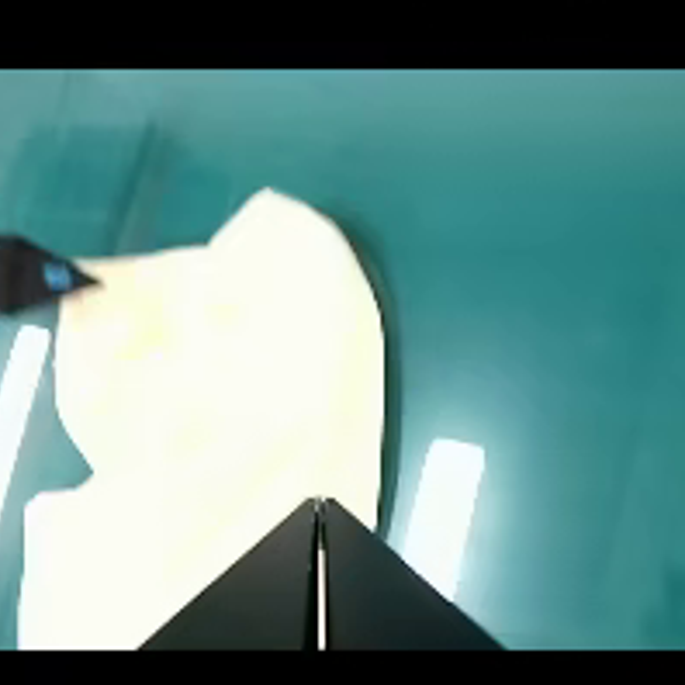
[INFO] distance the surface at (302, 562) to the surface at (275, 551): 0.2 in.
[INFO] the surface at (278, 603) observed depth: 4.5 in.
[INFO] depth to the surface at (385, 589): 4.7 in.
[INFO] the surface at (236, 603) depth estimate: 4.5 in.
